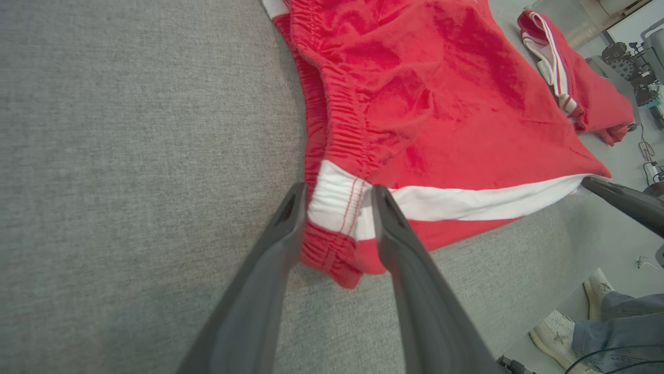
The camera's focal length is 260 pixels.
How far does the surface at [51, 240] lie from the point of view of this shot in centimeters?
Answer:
8.7 centimeters
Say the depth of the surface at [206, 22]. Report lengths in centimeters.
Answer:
13.9 centimeters
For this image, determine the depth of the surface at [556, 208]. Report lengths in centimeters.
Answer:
24.7 centimeters
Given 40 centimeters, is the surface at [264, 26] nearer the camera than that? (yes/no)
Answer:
yes
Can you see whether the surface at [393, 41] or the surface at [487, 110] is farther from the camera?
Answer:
the surface at [487, 110]
